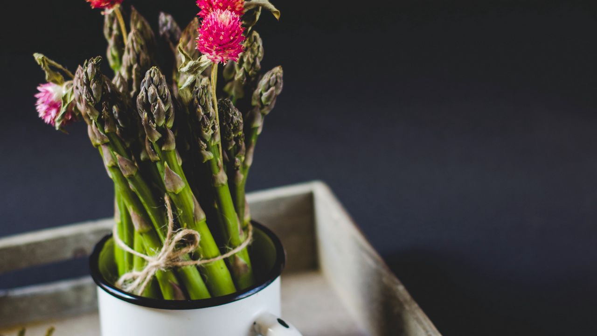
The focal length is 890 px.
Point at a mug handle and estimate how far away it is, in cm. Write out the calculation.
Position in the image: (273, 326)
Edge pixels: (253, 322), (300, 333)
Span in the image = √((300 − 253)² + (333 − 322)²) = 48 px
True span ≈ 2.2 cm
Depth = focal length × true span ÷ span in the image = 890 × 2.2 ÷ 48 = 40.8 cm
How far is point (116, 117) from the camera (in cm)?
40.3
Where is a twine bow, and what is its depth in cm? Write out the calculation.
Position in the image: (168, 255)
Edge pixels: (115, 282), (252, 226)
Span in the image = √((252 − 115)² + (282 − 226)²) = 148 px
True span ≈ 6.8 cm
Depth = focal length × true span ÷ span in the image = 890 × 6.8 ÷ 148 = 40.9 cm
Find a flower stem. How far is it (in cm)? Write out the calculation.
Position in the image: (215, 96)
Edge pixels: (213, 64), (219, 156)
Span in the image = √((219 − 213)² + (156 − 64)²) = 92 px
True span ≈ 4.0 cm
Depth = focal length × true span ÷ span in the image = 890 × 4.0 ÷ 92 = 38.7 cm
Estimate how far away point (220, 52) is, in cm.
37.1
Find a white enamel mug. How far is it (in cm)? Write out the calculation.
Position in the image: (197, 312)
Edge pixels: (98, 305), (279, 296)
Span in the image = √((279 − 98)² + (305 − 296)²) = 181 px
True span ≈ 8.4 cm
Depth = focal length × true span ÷ span in the image = 890 × 8.4 ÷ 181 = 41.3 cm
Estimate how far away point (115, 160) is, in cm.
40.6
